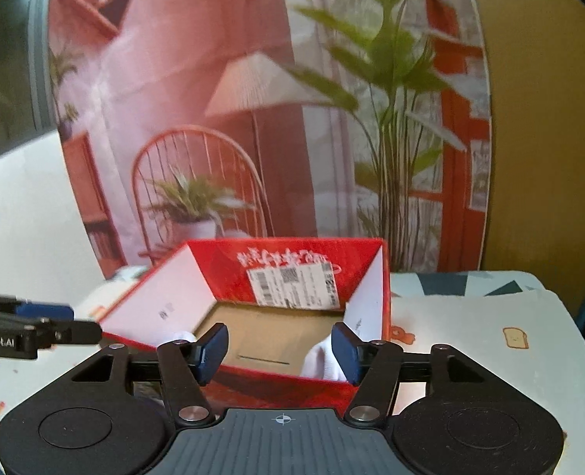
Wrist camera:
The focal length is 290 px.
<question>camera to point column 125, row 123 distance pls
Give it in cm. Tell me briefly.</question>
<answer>From the lens, point column 125, row 123 is about 67.9 cm away.</answer>
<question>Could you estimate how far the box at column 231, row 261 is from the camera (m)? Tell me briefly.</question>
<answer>Measured from the camera, the box at column 231, row 261 is 0.449 m away.</answer>
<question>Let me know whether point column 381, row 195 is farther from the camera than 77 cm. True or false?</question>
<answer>false</answer>
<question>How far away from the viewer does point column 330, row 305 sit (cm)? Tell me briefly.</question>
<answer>Measured from the camera, point column 330, row 305 is 43.0 cm away.</answer>
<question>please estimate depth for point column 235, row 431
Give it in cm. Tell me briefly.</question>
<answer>Point column 235, row 431 lies at roughly 4.8 cm from the camera.</answer>
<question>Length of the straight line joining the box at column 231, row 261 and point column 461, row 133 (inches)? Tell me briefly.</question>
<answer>distance from the box at column 231, row 261 to point column 461, row 133 is roughly 20.2 in</answer>
